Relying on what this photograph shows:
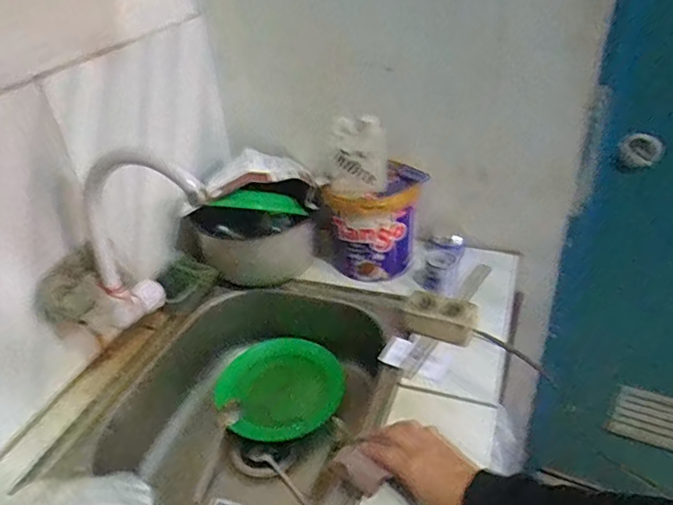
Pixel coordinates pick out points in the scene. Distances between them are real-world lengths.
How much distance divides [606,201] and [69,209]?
0.82 metres

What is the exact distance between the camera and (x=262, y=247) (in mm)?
903

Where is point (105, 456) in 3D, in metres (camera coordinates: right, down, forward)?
(-0.304, 0.270, 0.696)

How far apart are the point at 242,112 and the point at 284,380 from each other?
1.697ft

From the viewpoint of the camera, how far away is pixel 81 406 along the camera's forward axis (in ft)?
2.43

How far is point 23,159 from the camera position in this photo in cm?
65.4

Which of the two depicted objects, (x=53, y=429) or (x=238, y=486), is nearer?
(x=53, y=429)

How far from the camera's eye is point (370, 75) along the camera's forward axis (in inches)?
35.17

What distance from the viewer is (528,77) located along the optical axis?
79.6 centimetres

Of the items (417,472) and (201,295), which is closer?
(417,472)

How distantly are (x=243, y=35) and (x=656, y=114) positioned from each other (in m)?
0.67

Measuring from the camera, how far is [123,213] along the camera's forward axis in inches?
33.00

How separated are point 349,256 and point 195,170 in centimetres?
32.2

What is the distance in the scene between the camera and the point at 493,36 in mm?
789

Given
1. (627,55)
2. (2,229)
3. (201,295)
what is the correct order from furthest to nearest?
(201,295) > (2,229) > (627,55)

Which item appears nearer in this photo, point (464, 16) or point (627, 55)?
point (627, 55)

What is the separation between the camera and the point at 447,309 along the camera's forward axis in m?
0.79

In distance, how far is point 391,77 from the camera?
90.1cm

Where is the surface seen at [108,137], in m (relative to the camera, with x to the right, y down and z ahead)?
(-0.335, -0.168, 0.773)

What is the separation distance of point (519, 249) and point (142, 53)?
74.2cm

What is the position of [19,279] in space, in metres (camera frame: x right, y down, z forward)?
(-0.401, 0.034, 0.667)

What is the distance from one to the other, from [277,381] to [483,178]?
1.692 feet

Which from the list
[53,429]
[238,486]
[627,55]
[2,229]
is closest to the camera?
[627,55]
